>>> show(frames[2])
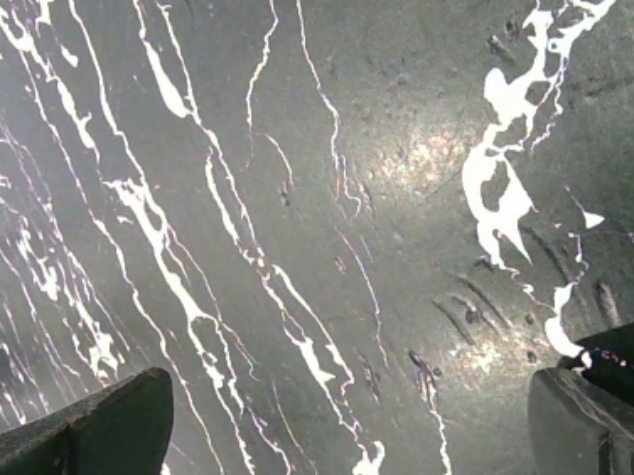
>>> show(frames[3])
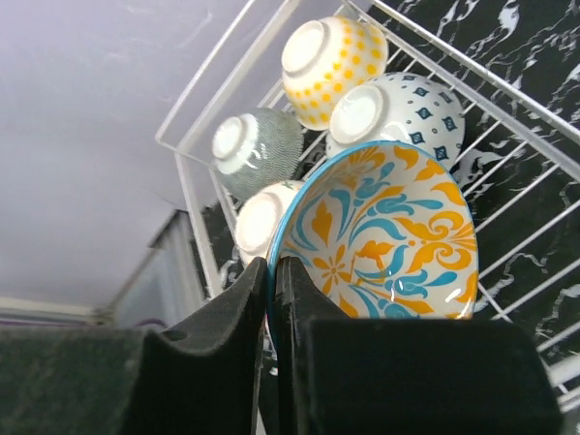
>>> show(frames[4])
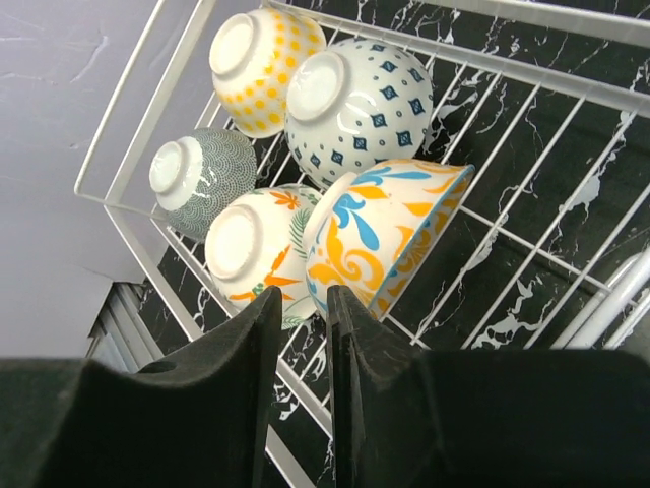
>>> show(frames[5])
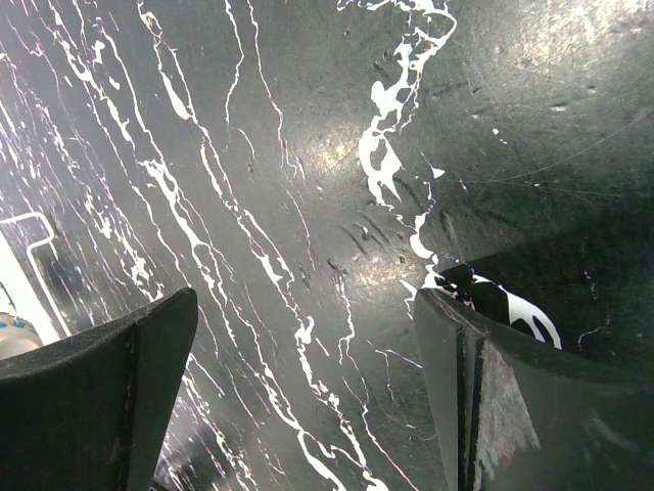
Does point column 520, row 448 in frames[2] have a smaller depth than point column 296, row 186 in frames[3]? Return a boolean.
True

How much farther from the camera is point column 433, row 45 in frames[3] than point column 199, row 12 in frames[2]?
17.5 centimeters.

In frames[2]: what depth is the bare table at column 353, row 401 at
20.1 centimeters.

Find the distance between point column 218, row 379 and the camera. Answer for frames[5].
30.5 centimeters.

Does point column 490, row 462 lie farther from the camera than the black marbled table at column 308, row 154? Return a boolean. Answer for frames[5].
False

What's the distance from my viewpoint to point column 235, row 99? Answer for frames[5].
17.9 centimeters.

